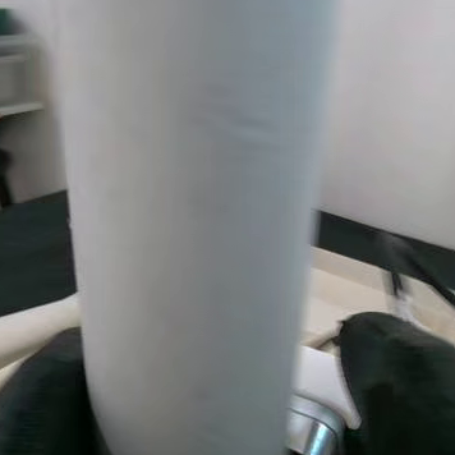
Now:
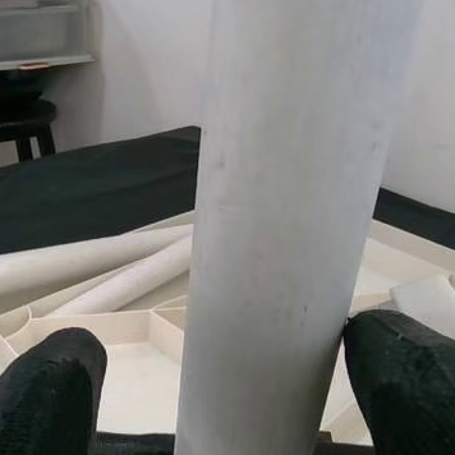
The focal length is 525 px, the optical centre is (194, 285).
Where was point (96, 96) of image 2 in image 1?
[51, 141]
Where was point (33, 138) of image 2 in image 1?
out of view
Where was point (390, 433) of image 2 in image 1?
on the gripper
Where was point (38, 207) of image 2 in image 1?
out of view
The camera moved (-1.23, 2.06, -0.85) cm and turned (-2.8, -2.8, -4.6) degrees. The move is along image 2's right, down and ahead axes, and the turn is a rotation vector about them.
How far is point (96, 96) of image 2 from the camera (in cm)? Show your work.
In image 1: (51, 141)
Lens distortion: small
With the camera's turn undone = (51, 141) rotated by (2.8, 2.8, 4.6) degrees = (89, 105)
Shift in y = 105 - 96 = 9 px, too small to triangulate
Depth: about 104.8 cm
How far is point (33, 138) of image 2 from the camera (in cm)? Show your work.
In image 1: out of view, so can't triangulate
Depth: about 99.2 cm
